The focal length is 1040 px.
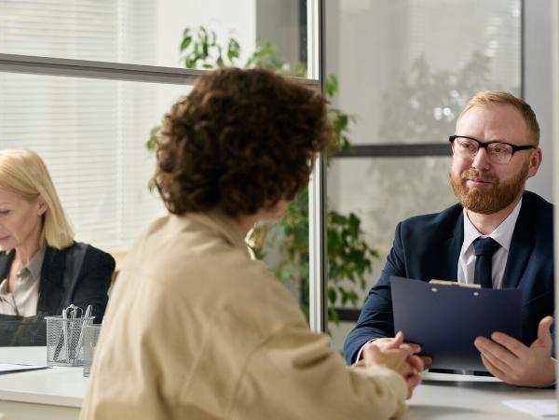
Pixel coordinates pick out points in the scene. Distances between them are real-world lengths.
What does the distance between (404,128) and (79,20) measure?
7.56ft

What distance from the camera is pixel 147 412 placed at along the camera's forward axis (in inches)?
60.5

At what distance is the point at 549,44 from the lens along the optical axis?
5324mm

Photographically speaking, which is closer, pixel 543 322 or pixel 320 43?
pixel 543 322

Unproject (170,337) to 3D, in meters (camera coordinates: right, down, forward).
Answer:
(-0.16, 0.18, 1.51)

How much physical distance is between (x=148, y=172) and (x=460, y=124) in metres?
2.72

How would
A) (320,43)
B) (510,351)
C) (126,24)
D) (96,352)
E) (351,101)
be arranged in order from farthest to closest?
(351,101), (126,24), (320,43), (510,351), (96,352)

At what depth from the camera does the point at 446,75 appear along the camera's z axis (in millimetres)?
5639

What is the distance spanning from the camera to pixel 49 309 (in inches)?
123

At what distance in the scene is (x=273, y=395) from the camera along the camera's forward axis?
58.7 inches

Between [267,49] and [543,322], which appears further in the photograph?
[267,49]

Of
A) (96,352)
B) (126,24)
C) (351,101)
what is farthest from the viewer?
(351,101)

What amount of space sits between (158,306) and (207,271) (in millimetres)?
87

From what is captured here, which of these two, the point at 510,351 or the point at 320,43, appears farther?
the point at 320,43

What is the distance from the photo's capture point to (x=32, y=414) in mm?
2565

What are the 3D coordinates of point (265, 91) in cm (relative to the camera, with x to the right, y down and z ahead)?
(-2, -19, 166)

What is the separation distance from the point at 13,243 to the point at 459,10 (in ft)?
10.6

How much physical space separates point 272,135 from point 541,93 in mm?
3864

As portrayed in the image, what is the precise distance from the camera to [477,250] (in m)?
2.67

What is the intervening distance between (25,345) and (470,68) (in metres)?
3.25

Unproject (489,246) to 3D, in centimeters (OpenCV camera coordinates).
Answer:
(54, 9, 266)

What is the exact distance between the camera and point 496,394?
2.28m

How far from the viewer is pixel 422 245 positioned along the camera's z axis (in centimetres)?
278
